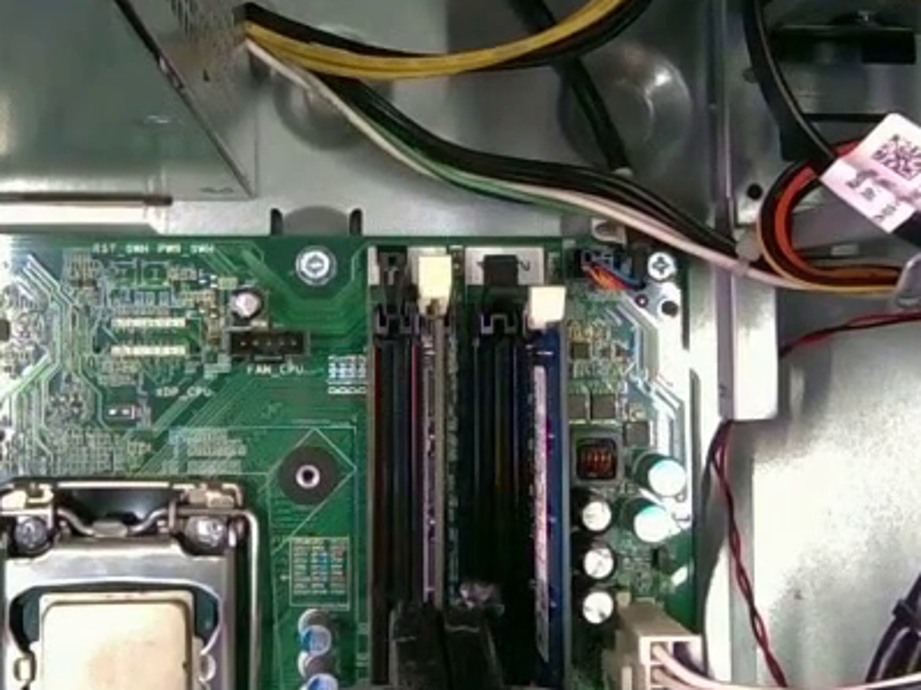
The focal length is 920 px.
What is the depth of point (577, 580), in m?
0.181
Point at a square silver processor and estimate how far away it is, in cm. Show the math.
Position in the image: (114, 651)
Edge pixels: (35, 676), (190, 676)
Size in the image = 190 - 35 = 155 px
Physical size ≈ 3.0 cm
Depth = focal length × physical size / size in the image = 920 × 3.0 / 155 = 17.8 cm
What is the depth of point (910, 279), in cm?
16.4
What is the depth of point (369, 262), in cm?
19.1
